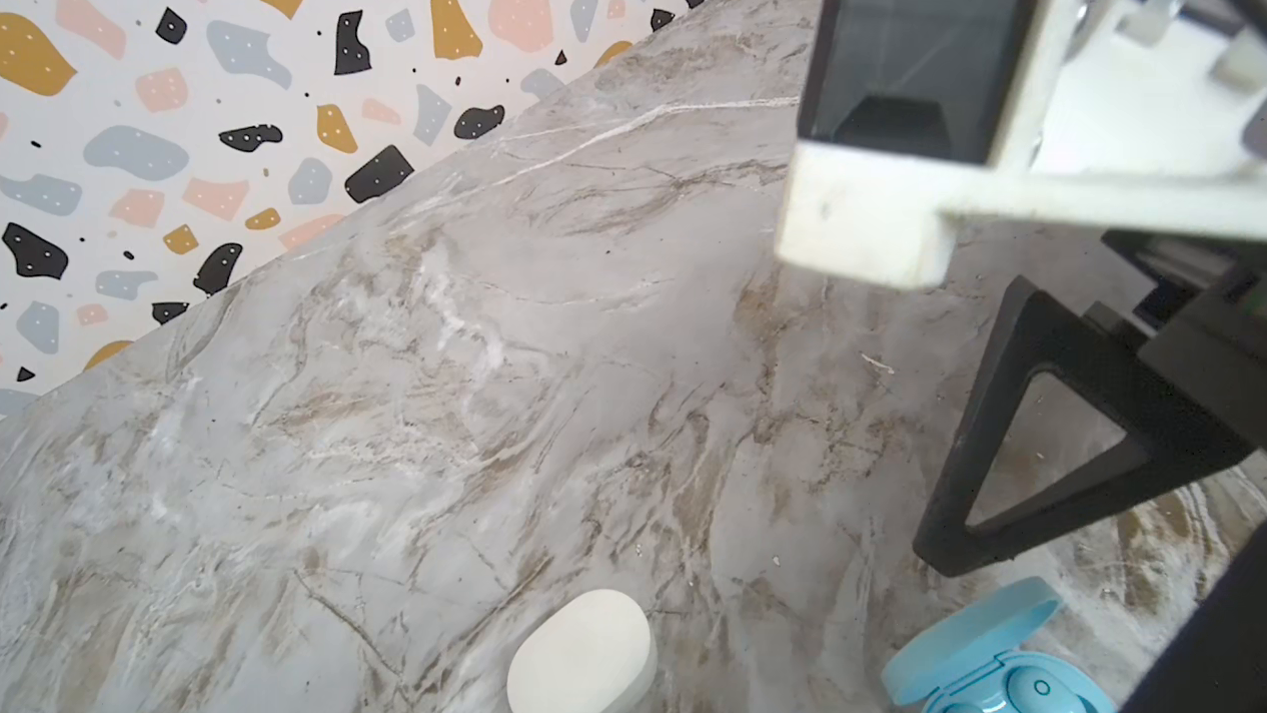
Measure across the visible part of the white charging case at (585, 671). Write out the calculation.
Physical size ≈ 4.4 cm
Endpoints: (539, 625), (626, 712)
Size in the image = √((626 - 539)² + (712 - 625)²) = 123 px
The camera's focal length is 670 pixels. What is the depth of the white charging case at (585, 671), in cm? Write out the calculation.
Distance = focal length × physical size / size in the image = 670 × 4.4 / 123 = 24.0 cm
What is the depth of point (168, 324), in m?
0.524
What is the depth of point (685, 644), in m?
0.269
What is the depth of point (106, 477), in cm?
43.1
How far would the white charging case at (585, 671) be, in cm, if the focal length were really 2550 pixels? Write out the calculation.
Distance = focal length × physical size / size in the image = 2550 × 4.4 / 123 = 91.2 cm
